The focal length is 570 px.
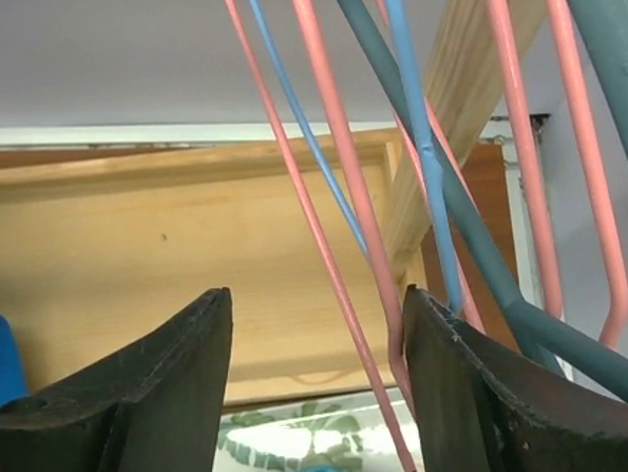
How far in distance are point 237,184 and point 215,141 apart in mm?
70

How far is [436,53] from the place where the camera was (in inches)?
9.99

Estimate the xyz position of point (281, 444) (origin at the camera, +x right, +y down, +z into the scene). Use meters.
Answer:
(-0.028, 0.183, 0.496)

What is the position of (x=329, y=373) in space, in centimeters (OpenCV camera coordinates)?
(1.3, 11.5, 47.1)

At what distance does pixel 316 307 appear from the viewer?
536 millimetres

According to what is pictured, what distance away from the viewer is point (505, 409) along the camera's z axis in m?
0.070

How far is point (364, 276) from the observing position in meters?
0.545

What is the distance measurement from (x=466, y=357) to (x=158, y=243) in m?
0.499

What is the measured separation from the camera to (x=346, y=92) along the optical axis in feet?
1.884

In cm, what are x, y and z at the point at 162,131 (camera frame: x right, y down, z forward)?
(-16.6, -11.5, 61.9)

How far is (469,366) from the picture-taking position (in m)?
0.089

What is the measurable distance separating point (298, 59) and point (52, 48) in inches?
8.78

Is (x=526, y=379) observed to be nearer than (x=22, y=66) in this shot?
Yes

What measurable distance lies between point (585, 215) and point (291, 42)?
32.2 cm

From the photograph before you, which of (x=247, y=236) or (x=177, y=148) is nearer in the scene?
(x=247, y=236)

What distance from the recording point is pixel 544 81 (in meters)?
0.566

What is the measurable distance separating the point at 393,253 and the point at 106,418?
406 mm

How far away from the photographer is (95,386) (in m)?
0.083

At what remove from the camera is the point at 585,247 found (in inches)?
21.10

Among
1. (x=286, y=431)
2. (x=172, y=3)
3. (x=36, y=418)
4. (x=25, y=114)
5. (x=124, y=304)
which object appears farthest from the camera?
(x=25, y=114)

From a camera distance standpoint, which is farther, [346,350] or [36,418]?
[346,350]

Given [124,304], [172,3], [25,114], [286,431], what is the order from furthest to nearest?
[25,114]
[124,304]
[286,431]
[172,3]

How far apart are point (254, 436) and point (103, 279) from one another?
0.209 m
